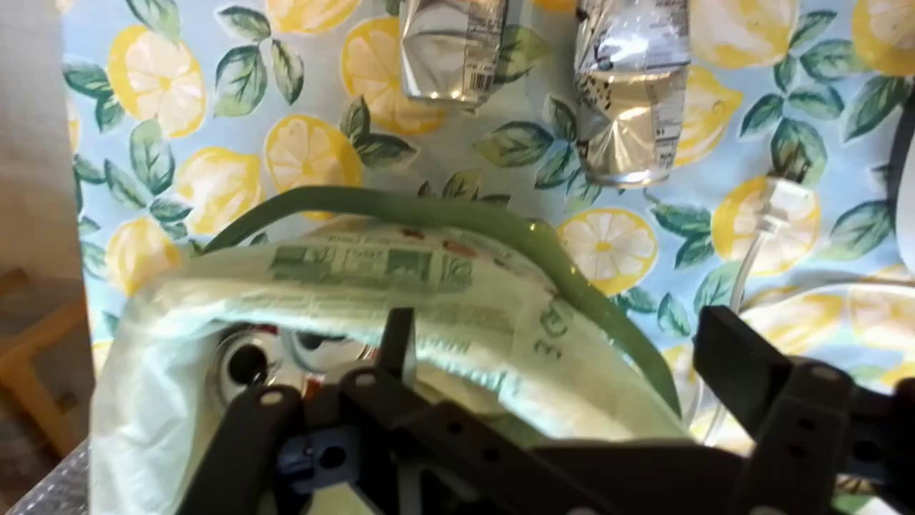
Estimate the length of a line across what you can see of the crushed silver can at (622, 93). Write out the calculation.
True size ≈ 6.6 cm
Edges: (577, 93), (685, 93)
Size in the image = 685 − 577 = 108 px
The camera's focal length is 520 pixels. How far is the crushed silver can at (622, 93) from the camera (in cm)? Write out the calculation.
Distance = focal length × true size ÷ size in the image = 520 × 6.6 ÷ 108 = 31.8 cm
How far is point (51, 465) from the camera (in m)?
1.042
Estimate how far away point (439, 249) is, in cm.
22.3
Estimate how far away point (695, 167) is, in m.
0.362
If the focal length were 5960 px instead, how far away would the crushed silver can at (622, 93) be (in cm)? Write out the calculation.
Distance = focal length × true size ÷ size in the image = 5960 × 6.6 ÷ 108 = 364.2 cm
